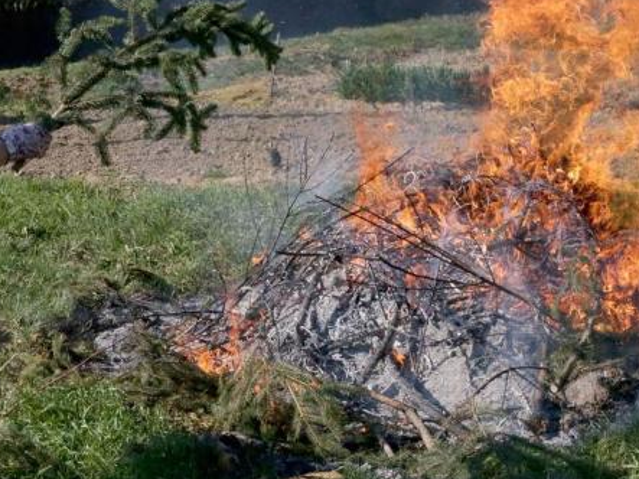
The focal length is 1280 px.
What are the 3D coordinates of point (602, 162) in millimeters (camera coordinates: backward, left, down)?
(-5414, -1174, -321)

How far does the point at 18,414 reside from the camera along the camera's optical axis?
4.61 metres

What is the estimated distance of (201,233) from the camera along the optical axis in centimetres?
680

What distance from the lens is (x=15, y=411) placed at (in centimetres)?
464

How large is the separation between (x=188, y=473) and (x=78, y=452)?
0.46 meters

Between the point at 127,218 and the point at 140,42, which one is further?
the point at 127,218

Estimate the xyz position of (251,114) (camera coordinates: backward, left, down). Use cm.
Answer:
(-1100, 58, -108)

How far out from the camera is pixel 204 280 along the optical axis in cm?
602

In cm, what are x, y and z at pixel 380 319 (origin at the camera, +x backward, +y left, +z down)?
(-501, -24, 31)

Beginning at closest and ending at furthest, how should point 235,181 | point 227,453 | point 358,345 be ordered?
1. point 227,453
2. point 358,345
3. point 235,181

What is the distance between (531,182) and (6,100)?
28.2ft

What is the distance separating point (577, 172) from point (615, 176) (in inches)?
32.5

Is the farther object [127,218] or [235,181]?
[235,181]

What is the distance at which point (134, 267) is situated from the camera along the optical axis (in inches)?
234

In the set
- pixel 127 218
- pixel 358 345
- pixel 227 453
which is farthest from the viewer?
pixel 127 218

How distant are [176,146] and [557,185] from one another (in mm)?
4964

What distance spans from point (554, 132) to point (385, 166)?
73 cm

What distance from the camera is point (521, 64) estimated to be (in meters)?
6.10

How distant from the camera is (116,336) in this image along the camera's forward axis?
5404mm

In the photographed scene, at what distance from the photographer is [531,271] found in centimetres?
505

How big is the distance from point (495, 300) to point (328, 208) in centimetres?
105

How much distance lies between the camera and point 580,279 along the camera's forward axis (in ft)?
15.7

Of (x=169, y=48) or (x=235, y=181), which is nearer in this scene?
(x=169, y=48)
